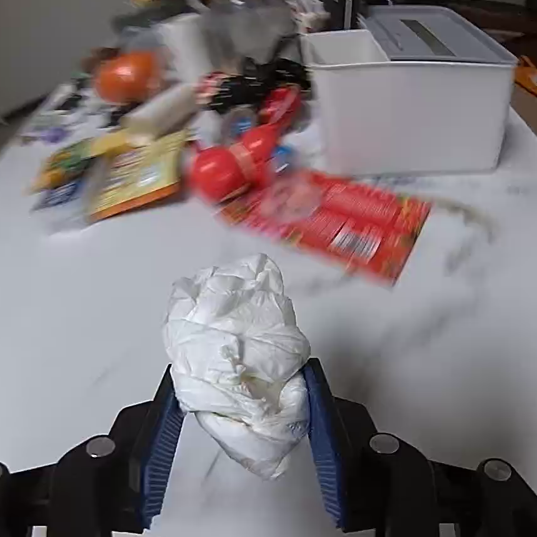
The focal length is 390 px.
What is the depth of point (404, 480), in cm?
6.4
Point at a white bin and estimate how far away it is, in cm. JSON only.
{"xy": [412, 90], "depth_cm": 23.7}
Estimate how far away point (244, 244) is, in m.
0.296
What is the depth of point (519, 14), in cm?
102.9
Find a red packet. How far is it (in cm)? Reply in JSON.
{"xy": [364, 226], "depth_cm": 27.2}
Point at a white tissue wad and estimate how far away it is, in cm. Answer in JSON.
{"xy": [239, 350], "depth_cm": 10.8}
